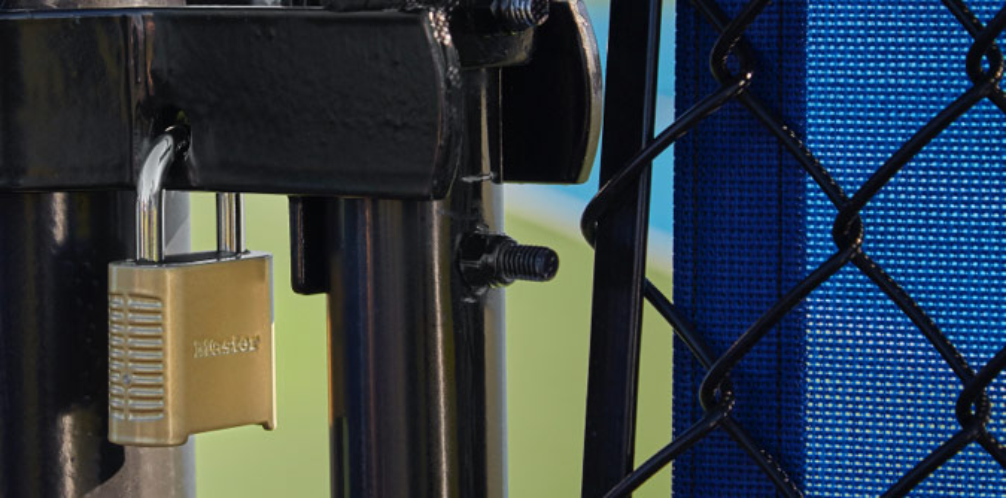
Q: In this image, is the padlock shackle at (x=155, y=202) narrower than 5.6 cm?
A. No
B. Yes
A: B
